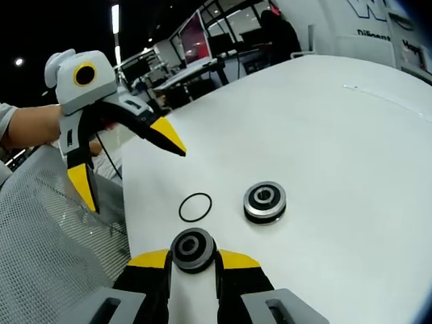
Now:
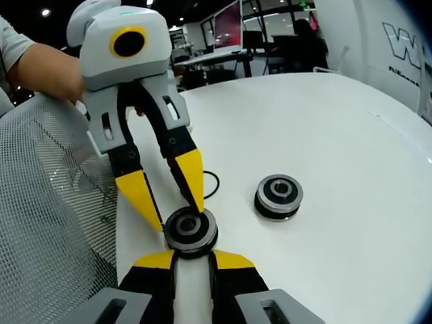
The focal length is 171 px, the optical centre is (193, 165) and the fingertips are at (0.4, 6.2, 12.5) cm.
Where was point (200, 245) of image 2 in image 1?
[201, 260]
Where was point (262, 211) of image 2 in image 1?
[251, 219]
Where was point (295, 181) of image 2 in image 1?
[277, 184]
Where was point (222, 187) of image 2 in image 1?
[215, 205]
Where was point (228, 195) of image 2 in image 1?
[221, 210]
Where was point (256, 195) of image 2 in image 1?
[244, 206]
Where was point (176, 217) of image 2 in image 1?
[178, 241]
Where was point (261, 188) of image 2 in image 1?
[246, 200]
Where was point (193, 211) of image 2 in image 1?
[191, 232]
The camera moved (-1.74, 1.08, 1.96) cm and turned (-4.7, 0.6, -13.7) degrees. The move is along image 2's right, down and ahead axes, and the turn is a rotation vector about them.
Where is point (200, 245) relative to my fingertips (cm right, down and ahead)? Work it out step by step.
Same point in image 1: (201, 260)
Lens distortion: too large to triangulate
Depth ≈ 11.2 cm
Right of the camera ≈ 0.5 cm
Down from the camera ≈ 5.7 cm
From the fingertips = (right, down, depth) − fingertips = (0.5, 5.7, 11.2) − (0.4, 6.2, 12.5) = (0.1, -0.5, -1.3) cm
If I closed now, would that point be between the fingertips? yes
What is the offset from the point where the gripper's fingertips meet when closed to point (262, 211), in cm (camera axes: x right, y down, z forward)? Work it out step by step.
Same point in image 1: (251, 219)
Lens distortion: small
With the camera's turn undone = (251, 219) rotated by (4.7, -0.6, 13.7) degrees = (235, 215)
Disparity in x = 235 − 262 = -27 px
Pixels from centre = 235 − 193 = 42 px
Depth = (focal length × move right − pixels from centre × move ahead) ÷ disparity = (171 × (-1.74) − 42 × 1.96) ÷ (-27) = (-297.54 − 82.32) ÷ (-27) = -379.86 ÷ (-27) = 14.1 cm
Right of the camera ≈ 6.1 cm
Down from the camera ≈ 4.1 cm
From the fingertips = (right, down, depth) − fingertips = (6.1, 4.1, 14.1) − (0.4, 6.2, 12.5) = (5.7, -2.1, 1.6) cm
If I closed now, would that point be between the fingertips? no
